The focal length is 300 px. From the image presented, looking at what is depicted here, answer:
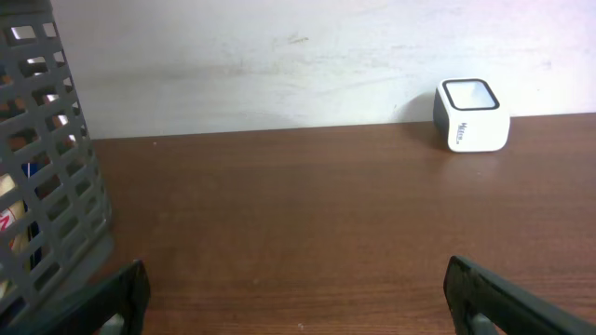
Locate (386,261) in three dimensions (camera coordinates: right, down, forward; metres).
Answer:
(0.092, 0.098, 0.316)

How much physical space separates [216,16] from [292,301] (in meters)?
0.496

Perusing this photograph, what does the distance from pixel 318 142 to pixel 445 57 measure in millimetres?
282

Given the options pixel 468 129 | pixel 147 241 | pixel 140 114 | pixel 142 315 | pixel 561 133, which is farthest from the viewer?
pixel 140 114

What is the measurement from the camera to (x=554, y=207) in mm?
366

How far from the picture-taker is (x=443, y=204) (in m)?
0.388

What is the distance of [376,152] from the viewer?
52.0cm

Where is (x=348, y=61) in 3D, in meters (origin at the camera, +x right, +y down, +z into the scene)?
(0.093, -0.200, 0.568)

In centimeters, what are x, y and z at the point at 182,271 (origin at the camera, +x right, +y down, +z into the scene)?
(-12.7, 11.2, 32.8)

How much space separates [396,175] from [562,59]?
400mm

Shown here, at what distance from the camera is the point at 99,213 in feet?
1.065

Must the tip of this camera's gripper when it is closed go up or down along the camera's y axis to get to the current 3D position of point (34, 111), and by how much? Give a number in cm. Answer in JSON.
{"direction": "up", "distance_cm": 7.9}

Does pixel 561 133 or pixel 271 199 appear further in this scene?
pixel 561 133

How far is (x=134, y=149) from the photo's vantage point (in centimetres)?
61.3

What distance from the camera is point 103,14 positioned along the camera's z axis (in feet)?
1.807

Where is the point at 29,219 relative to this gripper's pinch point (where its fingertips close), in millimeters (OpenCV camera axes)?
(-211, 6, 140)

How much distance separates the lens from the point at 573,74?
1.817 feet

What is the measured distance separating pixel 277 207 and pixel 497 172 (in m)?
0.323

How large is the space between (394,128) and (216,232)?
39.5 centimetres

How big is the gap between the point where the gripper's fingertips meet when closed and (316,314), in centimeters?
20.2

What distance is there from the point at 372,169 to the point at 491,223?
17.6 centimetres

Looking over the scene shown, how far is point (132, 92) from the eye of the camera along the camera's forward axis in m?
0.625

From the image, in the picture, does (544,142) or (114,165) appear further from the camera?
(114,165)

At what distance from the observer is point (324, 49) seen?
0.559 metres

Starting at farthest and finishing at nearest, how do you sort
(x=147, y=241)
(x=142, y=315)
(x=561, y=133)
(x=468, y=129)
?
(x=561, y=133), (x=468, y=129), (x=147, y=241), (x=142, y=315)

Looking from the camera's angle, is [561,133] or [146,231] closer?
[146,231]

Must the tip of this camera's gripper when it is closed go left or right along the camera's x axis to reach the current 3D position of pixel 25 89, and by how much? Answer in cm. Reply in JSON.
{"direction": "left", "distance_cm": 20.8}
